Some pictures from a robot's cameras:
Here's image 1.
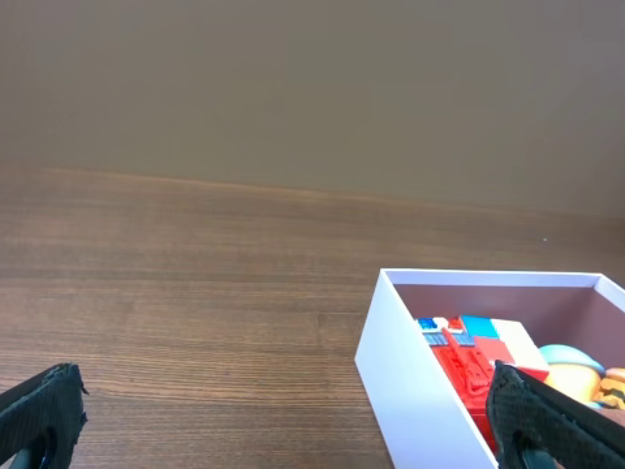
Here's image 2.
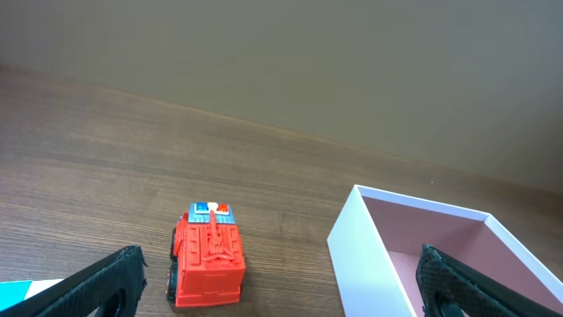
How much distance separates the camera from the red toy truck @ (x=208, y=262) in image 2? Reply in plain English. The depth of the red toy truck @ (x=208, y=262) in image 2 is 21.4cm.
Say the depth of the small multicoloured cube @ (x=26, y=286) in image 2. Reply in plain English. The estimated depth of the small multicoloured cube @ (x=26, y=286) in image 2 from the camera is 17.8cm.
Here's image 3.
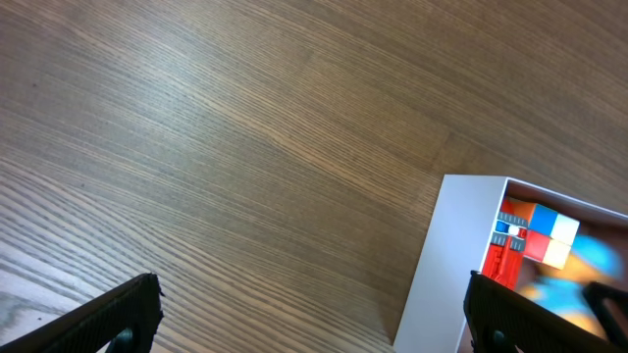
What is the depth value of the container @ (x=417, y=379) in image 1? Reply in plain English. Seen from the camera, the container @ (x=417, y=379) in image 1 lies at a depth of 24.7cm.
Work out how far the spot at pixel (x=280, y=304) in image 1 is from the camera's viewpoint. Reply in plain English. The spot at pixel (x=280, y=304) in image 1 appears at a camera distance of 39.0cm.
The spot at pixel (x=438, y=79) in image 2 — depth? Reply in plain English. The depth of the spot at pixel (x=438, y=79) in image 2 is 59.8cm.
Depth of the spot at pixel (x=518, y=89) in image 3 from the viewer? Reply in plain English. The camera sees the spot at pixel (x=518, y=89) in image 3 at a depth of 34.4cm.
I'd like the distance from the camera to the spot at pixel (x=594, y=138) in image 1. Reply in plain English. The scene depth at the spot at pixel (x=594, y=138) in image 1 is 65.0cm.
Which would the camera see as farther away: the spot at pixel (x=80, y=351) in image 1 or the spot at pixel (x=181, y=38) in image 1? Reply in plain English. Of the spot at pixel (x=80, y=351) in image 1 and the spot at pixel (x=181, y=38) in image 1, the more distant from the viewpoint is the spot at pixel (x=181, y=38) in image 1.
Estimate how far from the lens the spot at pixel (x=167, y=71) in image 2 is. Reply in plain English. The depth of the spot at pixel (x=167, y=71) in image 2 is 56.0cm.
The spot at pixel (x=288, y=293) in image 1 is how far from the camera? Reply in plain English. The spot at pixel (x=288, y=293) in image 1 sits 40.6cm from the camera.
